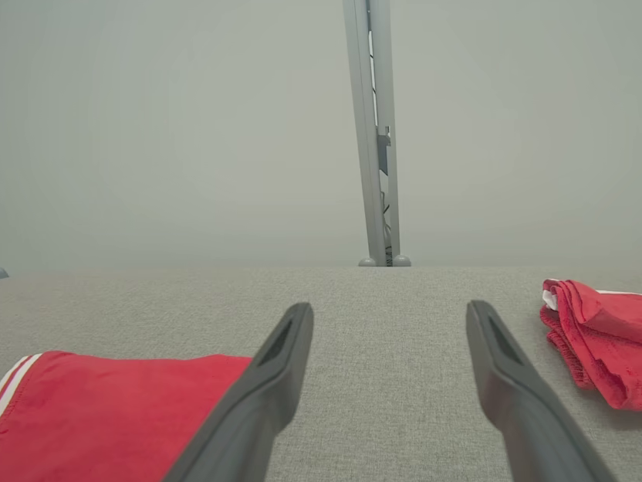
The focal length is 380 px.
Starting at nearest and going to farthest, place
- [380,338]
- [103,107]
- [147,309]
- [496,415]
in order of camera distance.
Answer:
1. [496,415]
2. [380,338]
3. [147,309]
4. [103,107]

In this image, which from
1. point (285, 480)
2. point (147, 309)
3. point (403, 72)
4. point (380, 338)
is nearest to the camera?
point (285, 480)

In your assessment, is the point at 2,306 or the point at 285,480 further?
the point at 2,306

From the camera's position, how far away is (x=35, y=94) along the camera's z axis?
0.857 metres

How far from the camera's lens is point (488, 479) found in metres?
0.212

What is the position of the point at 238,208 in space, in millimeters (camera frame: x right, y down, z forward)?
(-170, -65, 850)

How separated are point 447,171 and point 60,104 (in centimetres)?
77.0

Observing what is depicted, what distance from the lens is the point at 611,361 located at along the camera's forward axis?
0.754 feet

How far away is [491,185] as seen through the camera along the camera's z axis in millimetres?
703

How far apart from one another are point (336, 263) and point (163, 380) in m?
0.567

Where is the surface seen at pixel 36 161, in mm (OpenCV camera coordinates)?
(-602, -165, 922)

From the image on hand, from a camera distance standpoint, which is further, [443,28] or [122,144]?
[122,144]

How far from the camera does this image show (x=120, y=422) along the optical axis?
0.264 meters

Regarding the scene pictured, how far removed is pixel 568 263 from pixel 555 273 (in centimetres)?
35.7

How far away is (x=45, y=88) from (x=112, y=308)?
1.918 feet

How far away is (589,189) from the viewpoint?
2.151ft

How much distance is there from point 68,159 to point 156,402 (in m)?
0.798

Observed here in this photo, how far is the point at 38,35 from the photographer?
0.806 metres

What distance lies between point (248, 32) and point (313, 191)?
0.947 ft

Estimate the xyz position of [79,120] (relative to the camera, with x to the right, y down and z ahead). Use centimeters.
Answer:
(-47.4, -23.7, 85.7)

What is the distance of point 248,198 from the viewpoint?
834 mm

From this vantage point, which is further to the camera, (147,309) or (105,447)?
(147,309)

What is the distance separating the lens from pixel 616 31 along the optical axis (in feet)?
1.851
